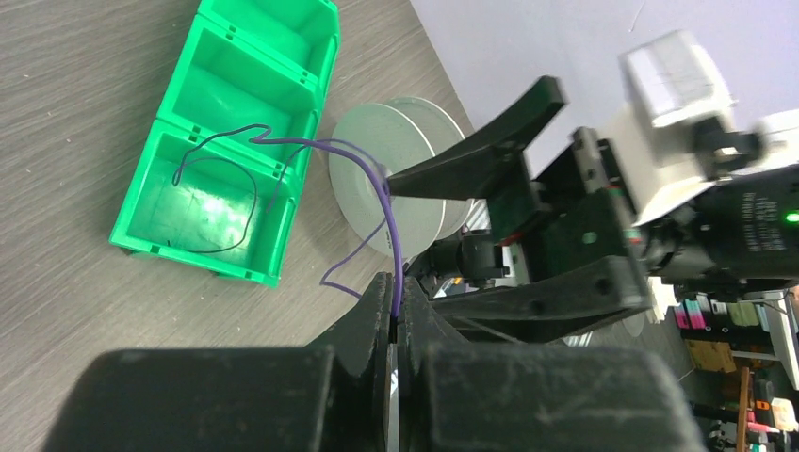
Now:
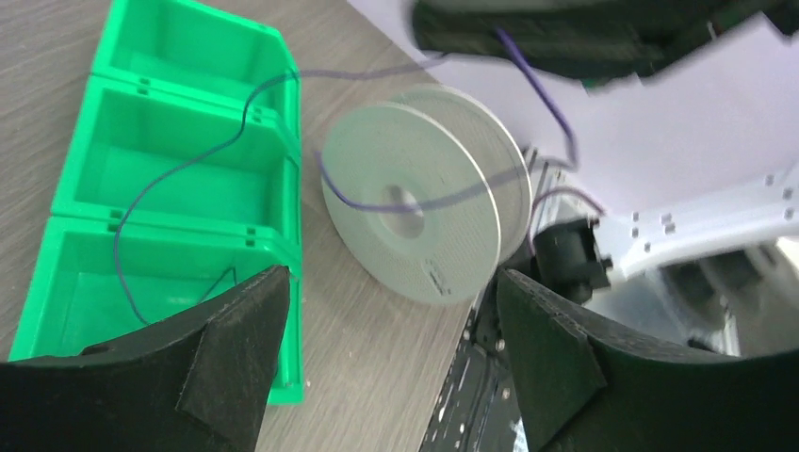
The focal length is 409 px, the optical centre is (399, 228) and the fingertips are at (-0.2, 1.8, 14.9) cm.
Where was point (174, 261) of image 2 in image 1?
[220, 168]
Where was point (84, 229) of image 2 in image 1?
[175, 134]
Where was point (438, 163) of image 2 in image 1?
[415, 160]
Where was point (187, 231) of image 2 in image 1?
[238, 154]
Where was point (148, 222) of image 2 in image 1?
[216, 141]
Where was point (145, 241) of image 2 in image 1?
[211, 153]
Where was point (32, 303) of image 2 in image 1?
[136, 179]
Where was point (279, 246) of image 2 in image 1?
[292, 180]
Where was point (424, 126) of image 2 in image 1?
[412, 131]
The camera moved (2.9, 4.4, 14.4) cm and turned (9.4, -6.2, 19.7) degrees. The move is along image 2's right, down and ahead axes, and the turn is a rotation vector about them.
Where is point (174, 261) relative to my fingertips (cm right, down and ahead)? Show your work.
Same point in image 1: (220, 168)
Lens distortion: small
Without the rotation = (220, 168) rotated by (-9.4, 6.2, -19.7) degrees = (272, 289)
Parallax in x = 272 - 174 = 98 px
Pixels from centre = 272 - 399 = -127 px
Depth = (focal length × move right - pixels from centre × move ahead) / parallax = (409 × 2.9 - (-127) × 14.4) / 98 = (1186.1 - (-1828.8)) / 98 = 3014.9 / 98 = 30.8 cm
Right of the camera ≈ -17.1 cm
Down from the camera ≈ 2.5 cm
From the fingertips = (right, down, depth) - fingertips = (-17.1, 2.5, 30.8) - (-0.2, 1.8, 14.9) = (-16.9, 0.7, 15.9) cm
Would closing now pinch that exact spot? no
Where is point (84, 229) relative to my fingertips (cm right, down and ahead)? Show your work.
Same point in image 1: (175, 134)
Lens distortion: small
Without the rotation = (175, 134) rotated by (-9.4, 6.2, -19.7) degrees = (224, 273)
Parallax in x = 224 - 84 = 140 px
Pixels from centre = 224 - 399 = -175 px
Depth = (focal length × move right - pixels from centre × move ahead) / parallax = (409 × 2.9 - (-175) × 14.4) / 140 = (1186.1 - (-2520)) / 140 = 3706.1 / 140 = 26.5 cm
Right of the camera ≈ -20.7 cm
Down from the camera ≈ 0.0 cm
From the fingertips = (right, down, depth) - fingertips = (-20.7, 0.0, 26.5) - (-0.2, 1.8, 14.9) = (-20.5, -1.8, 11.6) cm
Would closing now pinch that exact spot? no
